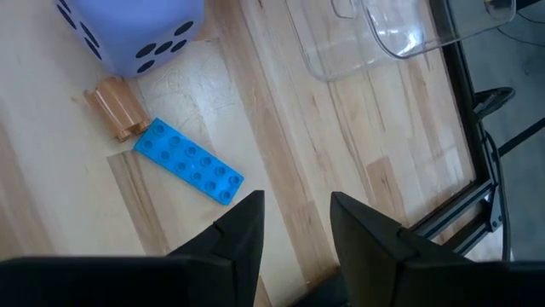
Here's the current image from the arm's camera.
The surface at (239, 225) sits 75 mm from the camera.
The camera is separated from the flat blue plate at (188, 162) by 245 mm.
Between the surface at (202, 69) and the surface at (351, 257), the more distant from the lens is the surface at (202, 69).
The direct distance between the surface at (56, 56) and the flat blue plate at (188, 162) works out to 129 mm.
